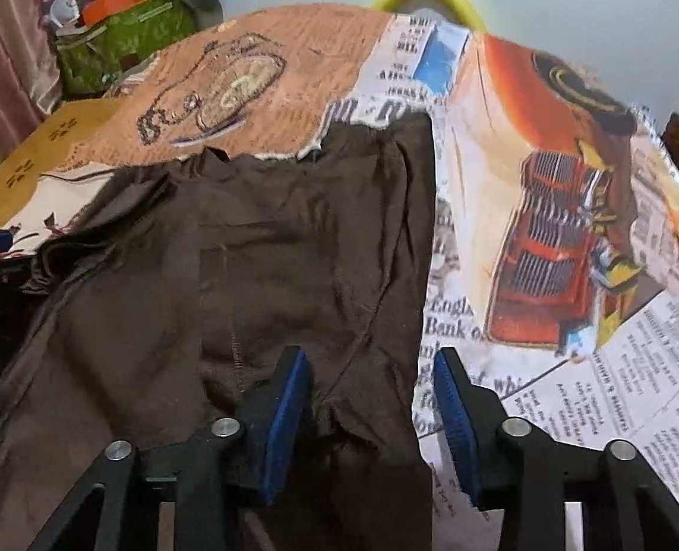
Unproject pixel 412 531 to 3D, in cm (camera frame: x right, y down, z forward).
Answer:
(2.1, 8.0, 9.3)

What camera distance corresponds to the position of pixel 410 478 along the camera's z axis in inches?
4.09

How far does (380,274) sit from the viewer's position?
6.18 inches

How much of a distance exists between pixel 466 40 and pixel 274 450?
0.508 m

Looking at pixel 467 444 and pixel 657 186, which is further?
pixel 657 186

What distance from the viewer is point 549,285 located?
0.150m

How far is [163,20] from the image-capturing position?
3.576 ft

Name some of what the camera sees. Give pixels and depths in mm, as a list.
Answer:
- garment (236, 262): 175 mm
- green bag (123, 37): 974 mm

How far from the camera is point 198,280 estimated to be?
168mm

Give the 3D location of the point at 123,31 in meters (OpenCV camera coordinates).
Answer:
(-0.821, -0.887, 0.960)

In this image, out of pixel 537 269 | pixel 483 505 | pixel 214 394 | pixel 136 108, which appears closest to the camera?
pixel 483 505

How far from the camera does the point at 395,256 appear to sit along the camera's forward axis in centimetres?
16.1

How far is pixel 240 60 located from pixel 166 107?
123 millimetres

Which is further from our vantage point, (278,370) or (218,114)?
(218,114)

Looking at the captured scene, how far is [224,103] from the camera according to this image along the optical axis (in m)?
0.413

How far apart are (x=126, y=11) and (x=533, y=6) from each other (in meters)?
1.416

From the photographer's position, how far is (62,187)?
0.377m

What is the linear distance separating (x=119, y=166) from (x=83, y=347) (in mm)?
338
